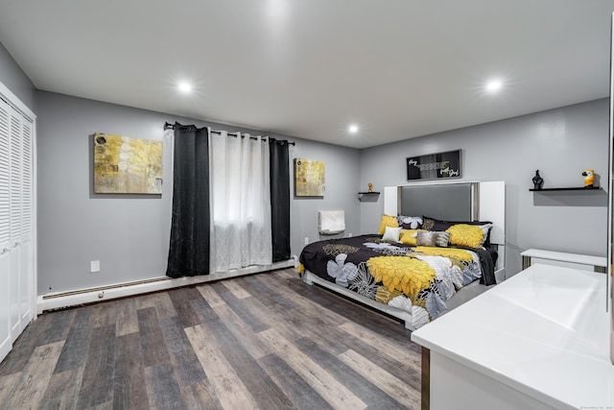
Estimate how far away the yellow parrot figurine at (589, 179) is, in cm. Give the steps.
Edge pixels: (588, 168), (588, 187)
True size: about 21.3 cm
Apparent size = 187 - 168 = 19 px
Focal length: about 260 px
Distance = focal length * true size / apparent size = 260 * 21.3 / 19 = 291.5 cm
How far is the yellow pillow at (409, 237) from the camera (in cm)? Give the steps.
Edge pixels: (399, 239), (416, 239)
True size: about 26.1 cm
Apparent size = 416 - 399 = 17 px
Distance = focal length * true size / apparent size = 260 * 26.1 / 17 = 399.2 cm
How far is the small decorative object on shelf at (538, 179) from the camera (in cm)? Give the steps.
Edge pixels: (536, 170), (539, 190)
True size: about 26.2 cm
Apparent size = sqrt((539 - 536)^2 + (190 - 170)^2) = 20 px
Distance = focal length * true size / apparent size = 260 * 26.2 / 20 = 340.6 cm
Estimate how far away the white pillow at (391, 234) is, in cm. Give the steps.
Edge pixels: (383, 234), (400, 234)
True size: about 26.6 cm
Apparent size = 400 - 383 = 17 px
Distance = focal length * true size / apparent size = 260 * 26.6 / 17 = 406.8 cm
